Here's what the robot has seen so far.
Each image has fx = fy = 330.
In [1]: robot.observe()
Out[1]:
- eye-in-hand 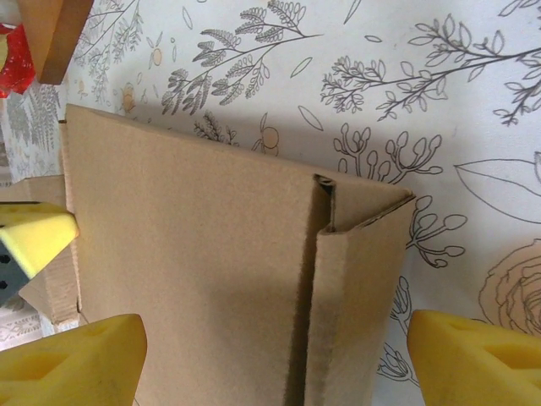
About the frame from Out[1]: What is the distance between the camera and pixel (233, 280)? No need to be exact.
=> 10 centimeters
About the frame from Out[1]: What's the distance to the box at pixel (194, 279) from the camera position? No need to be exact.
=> 11 centimeters
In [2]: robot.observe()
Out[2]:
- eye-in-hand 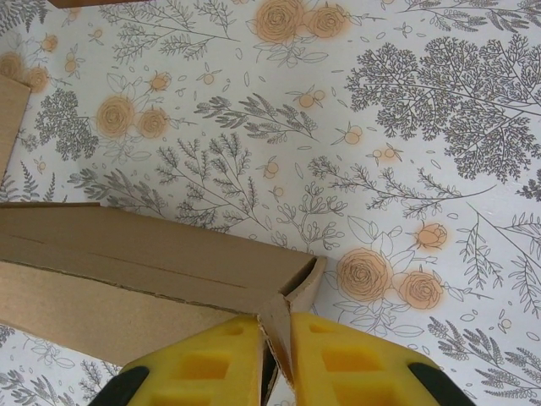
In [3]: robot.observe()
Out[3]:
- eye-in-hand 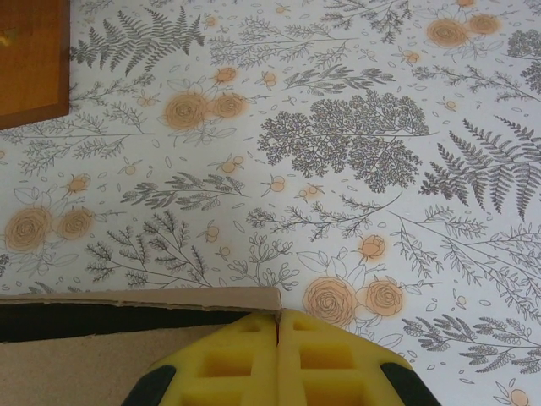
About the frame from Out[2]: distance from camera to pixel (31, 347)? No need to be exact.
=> 31 centimeters
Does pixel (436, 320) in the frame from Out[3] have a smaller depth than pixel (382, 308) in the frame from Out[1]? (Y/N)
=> N
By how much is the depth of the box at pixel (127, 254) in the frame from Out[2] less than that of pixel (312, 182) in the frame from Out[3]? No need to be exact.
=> 14 centimeters
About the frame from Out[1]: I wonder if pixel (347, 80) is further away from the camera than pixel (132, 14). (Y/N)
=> N
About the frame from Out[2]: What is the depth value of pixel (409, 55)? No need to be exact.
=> 25 centimeters
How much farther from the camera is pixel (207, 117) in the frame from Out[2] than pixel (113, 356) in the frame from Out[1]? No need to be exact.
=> 21 centimeters
